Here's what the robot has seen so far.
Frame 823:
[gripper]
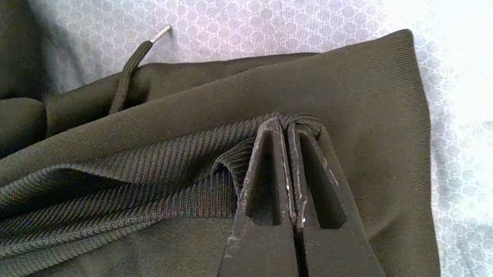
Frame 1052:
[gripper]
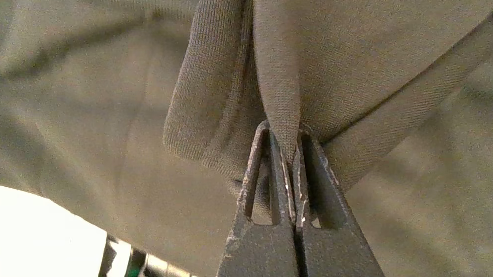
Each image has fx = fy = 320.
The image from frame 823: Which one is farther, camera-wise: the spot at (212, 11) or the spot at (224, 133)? The spot at (212, 11) is deeper.
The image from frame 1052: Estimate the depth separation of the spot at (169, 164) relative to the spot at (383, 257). Just about 0.037 m.
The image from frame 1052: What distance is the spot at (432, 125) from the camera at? I'd estimate 0.196 m.
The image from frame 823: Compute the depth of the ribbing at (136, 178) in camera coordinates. Its depth is about 0.148 m.
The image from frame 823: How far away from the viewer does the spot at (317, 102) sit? Close to 0.156 m.
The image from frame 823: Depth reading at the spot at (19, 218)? The spot at (19, 218) sits about 0.156 m away.
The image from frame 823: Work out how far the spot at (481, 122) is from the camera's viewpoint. The spot at (481, 122) sits about 0.172 m away.
